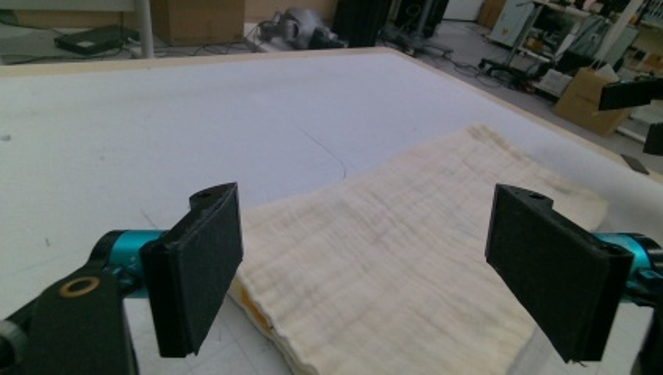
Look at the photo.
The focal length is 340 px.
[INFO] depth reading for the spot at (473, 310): 181 millimeters.
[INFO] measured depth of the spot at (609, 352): 181 millimeters.
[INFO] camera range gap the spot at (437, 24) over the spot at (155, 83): 3401 millimeters.
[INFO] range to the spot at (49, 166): 197 millimeters.
